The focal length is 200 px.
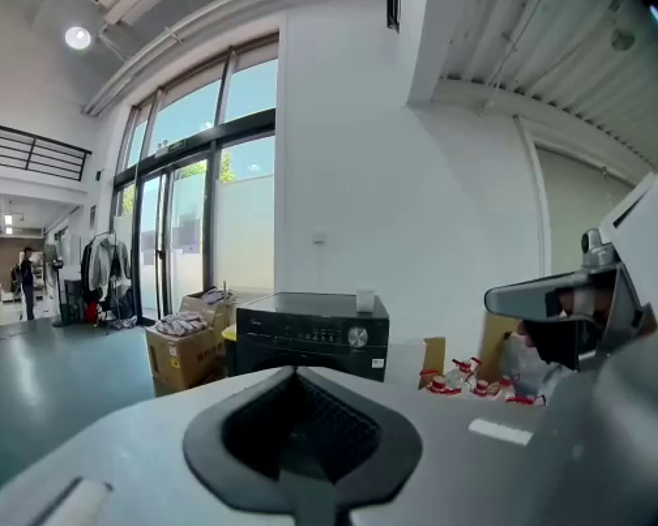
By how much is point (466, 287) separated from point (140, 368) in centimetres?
297.8

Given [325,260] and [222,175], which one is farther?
[222,175]

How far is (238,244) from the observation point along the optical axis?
1.99m

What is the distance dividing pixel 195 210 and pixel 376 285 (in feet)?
7.44

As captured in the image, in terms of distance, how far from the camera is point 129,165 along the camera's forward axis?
244.5 centimetres

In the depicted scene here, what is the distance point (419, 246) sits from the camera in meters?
1.44

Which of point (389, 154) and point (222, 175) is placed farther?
point (222, 175)

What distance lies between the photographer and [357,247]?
1505 millimetres

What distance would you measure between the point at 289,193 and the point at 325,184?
0.31 metres

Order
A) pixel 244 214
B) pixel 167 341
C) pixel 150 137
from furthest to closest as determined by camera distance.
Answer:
1. pixel 150 137
2. pixel 244 214
3. pixel 167 341

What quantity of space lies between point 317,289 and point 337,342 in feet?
3.01

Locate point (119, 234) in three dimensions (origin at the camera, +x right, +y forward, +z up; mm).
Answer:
(-3775, 2395, 601)

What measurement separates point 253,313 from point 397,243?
1.15 meters

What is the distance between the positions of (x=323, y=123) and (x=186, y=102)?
108.67 inches

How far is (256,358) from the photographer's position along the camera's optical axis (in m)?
0.70

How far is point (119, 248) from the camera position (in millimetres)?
2035

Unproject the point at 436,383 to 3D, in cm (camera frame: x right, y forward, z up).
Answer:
(49.4, 75.7, -51.7)

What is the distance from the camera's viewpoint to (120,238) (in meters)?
2.38

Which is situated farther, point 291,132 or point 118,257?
point 118,257

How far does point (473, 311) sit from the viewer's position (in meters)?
1.39

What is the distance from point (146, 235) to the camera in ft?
7.42

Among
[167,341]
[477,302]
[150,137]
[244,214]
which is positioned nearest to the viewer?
[167,341]

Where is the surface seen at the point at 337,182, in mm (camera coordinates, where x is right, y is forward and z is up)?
(78, 1526, 641)
